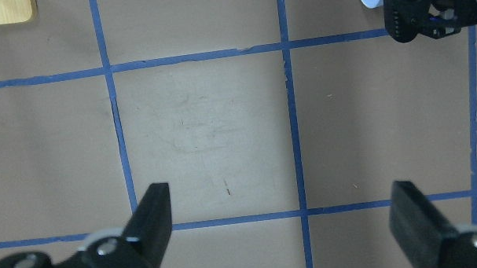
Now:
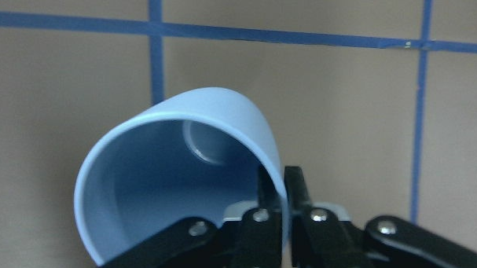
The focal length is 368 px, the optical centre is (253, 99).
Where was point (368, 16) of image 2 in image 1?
out of view
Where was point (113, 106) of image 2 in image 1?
out of view
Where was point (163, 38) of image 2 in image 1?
out of view
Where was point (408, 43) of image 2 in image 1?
out of view
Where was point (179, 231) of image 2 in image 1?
on the gripper
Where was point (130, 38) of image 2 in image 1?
out of view
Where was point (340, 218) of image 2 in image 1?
on the gripper
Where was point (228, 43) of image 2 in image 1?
out of view
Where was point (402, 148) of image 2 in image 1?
out of view
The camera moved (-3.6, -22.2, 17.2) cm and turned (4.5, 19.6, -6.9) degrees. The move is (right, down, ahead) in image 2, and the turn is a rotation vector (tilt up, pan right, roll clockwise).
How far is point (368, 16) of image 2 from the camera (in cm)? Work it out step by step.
Same point in image 1: out of view, so can't triangulate
Depth ≈ 31.9 cm
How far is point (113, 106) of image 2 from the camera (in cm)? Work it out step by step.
Same point in image 1: out of view, so can't triangulate
Depth ≈ 26.8 cm
